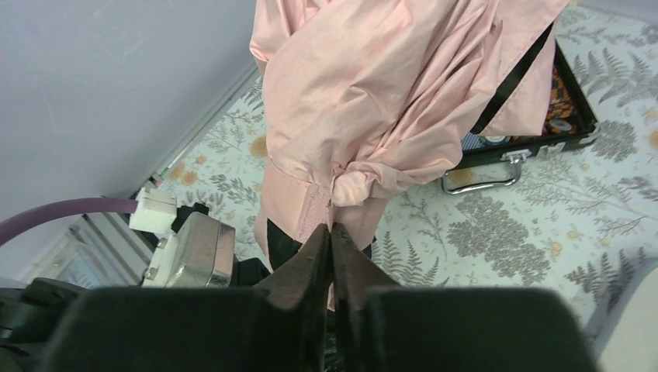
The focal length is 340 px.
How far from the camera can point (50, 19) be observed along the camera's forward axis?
0.440 meters

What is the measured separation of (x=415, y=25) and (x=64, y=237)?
717 mm

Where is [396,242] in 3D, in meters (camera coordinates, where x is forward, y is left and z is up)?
(0.449, -0.085, -0.070)

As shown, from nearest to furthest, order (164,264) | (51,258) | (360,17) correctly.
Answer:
(360,17)
(164,264)
(51,258)

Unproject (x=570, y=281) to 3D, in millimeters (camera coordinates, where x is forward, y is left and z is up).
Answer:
(380, -273, -105)

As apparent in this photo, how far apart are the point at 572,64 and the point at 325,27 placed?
531 millimetres

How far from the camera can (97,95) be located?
52.7 cm

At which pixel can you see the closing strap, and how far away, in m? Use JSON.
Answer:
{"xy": [310, 213], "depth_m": 0.147}

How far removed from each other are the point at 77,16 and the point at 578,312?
2.413 feet

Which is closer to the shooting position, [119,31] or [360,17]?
[360,17]

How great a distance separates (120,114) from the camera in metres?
0.569

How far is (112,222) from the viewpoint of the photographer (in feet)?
1.911

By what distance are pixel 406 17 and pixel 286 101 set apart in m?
0.054

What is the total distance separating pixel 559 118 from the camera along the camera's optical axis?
428 millimetres

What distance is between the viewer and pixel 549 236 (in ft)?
1.328

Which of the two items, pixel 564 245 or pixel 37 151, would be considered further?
pixel 37 151

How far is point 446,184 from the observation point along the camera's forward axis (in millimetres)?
453

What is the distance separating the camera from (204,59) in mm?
636
